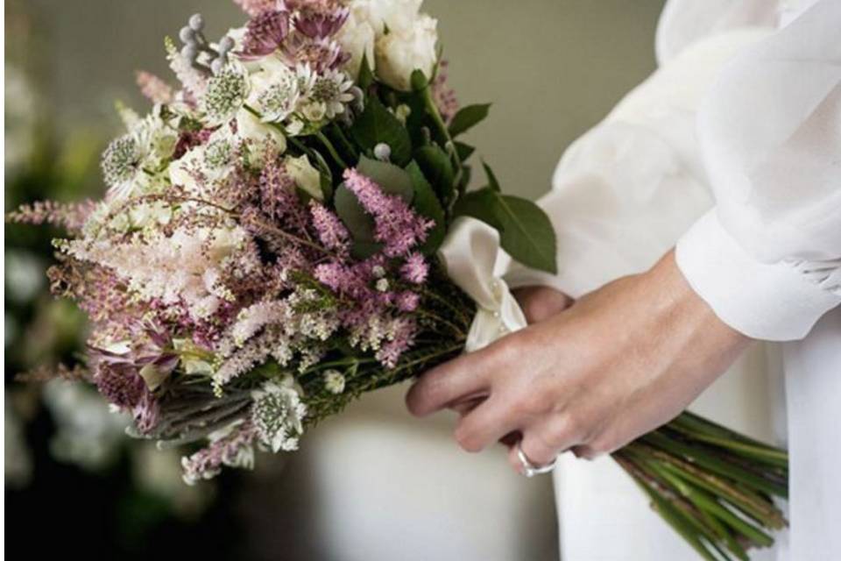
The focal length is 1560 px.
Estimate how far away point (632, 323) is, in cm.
66.9
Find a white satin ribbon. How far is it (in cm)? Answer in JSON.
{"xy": [481, 280], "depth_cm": 71.7}
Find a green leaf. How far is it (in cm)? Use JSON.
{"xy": [514, 226], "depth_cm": 71.7}
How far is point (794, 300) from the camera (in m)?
0.625
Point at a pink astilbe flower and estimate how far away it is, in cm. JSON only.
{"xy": [388, 216], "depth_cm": 62.8}
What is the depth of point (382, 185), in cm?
63.9
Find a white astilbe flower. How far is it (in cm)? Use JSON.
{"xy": [169, 264], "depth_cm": 60.5}
